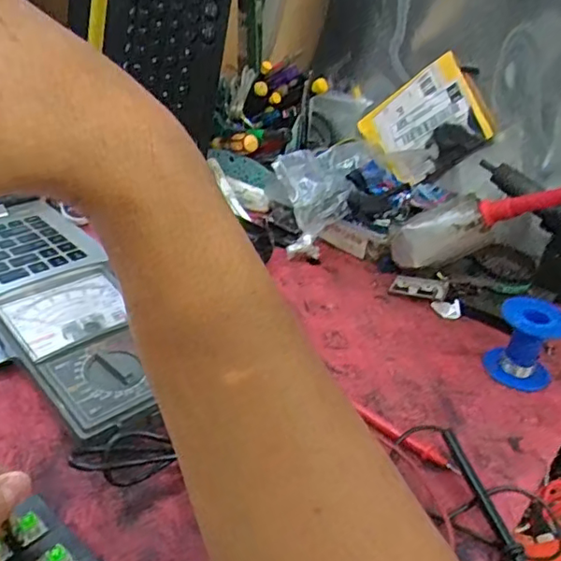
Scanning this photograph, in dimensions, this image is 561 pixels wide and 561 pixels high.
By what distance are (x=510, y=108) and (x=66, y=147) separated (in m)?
0.57

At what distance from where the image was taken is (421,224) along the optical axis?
0.58 metres

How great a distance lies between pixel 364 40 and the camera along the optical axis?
745 mm

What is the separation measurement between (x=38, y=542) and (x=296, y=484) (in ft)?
0.59

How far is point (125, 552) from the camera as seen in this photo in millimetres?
336

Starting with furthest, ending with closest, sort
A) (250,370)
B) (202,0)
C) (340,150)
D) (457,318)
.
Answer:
(340,150) → (202,0) → (457,318) → (250,370)

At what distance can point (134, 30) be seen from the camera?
0.67m

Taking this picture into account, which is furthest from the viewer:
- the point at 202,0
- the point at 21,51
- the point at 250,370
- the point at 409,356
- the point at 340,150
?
the point at 340,150

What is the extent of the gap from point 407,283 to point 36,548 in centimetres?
40.4

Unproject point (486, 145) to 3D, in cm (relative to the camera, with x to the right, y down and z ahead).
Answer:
(22.6, -14.8, 65.6)

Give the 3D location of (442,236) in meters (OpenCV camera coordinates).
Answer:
(0.156, -0.043, 0.574)

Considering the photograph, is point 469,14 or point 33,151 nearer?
point 33,151

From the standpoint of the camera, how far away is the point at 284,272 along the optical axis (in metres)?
0.61

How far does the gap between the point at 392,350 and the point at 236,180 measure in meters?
0.30

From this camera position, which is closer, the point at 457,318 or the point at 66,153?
the point at 66,153

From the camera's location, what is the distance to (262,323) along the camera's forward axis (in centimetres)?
19.3

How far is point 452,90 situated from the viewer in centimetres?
65.8

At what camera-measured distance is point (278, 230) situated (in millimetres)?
667

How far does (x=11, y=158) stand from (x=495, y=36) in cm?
58.7

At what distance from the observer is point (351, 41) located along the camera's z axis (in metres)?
0.77

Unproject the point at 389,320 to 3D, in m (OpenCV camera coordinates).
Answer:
(0.101, 0.037, 0.553)

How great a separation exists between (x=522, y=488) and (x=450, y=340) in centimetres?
16.7

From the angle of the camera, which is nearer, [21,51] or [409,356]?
[21,51]
